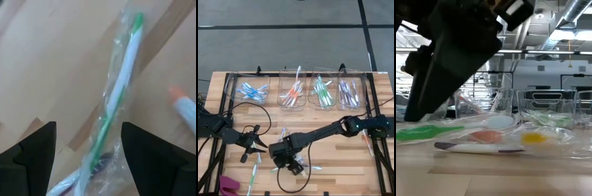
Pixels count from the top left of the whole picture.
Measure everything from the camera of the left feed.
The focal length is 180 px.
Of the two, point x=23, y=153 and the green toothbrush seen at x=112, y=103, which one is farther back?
the green toothbrush seen at x=112, y=103

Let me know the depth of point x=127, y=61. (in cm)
around 14.0 cm

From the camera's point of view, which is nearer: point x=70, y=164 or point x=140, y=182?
point x=140, y=182

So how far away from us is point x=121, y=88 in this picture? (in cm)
around 13.9 cm

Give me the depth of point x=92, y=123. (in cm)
around 13.8 cm

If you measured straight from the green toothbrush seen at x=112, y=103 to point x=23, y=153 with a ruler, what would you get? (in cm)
around 8.6 cm

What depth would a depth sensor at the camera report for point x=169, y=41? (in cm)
around 13.9 cm

